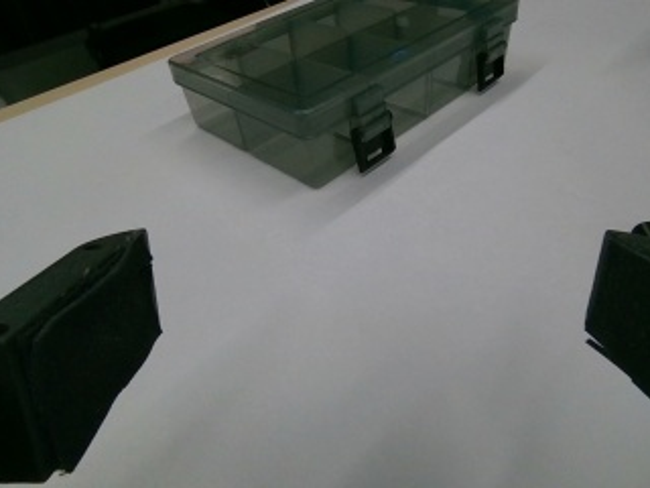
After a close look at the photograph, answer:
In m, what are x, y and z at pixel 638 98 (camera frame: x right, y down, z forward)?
(0.197, -0.091, 0.267)

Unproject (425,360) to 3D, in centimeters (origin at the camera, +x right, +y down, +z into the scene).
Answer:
(3.5, 4.1, 15.4)

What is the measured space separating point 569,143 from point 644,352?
0.198 meters

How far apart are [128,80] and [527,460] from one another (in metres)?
0.412

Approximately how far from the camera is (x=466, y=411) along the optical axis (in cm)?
13.9

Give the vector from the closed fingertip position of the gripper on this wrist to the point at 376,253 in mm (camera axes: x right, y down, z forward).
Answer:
(9, 2, 85)

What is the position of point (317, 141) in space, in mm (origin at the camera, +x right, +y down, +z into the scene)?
(-3, -50, 217)

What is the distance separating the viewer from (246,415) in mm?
148

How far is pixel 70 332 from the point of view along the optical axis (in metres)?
0.067

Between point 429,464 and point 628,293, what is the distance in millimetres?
80

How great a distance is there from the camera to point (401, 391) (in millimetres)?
147

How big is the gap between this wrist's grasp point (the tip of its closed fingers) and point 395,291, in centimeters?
7.1

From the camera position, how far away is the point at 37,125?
0.348m

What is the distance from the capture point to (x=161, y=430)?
148 millimetres

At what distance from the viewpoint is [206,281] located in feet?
0.646

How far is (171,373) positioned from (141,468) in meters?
0.034

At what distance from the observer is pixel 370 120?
0.227 m

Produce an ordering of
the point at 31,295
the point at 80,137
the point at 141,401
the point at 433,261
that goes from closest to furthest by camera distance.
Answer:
the point at 31,295 < the point at 141,401 < the point at 433,261 < the point at 80,137

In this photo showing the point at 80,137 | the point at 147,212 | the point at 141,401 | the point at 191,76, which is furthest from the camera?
the point at 80,137

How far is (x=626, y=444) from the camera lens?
0.411ft

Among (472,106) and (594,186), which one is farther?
(472,106)

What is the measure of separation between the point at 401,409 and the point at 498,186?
0.130 meters

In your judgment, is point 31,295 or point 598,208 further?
point 598,208

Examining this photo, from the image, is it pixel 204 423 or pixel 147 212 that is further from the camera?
pixel 147 212

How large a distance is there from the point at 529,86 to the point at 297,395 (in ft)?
0.855

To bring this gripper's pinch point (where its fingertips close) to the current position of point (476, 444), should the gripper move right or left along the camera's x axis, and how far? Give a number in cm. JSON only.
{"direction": "right", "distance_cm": 3.2}

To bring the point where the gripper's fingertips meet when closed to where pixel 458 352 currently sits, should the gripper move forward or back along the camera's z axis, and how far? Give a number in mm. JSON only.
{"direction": "forward", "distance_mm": 43}
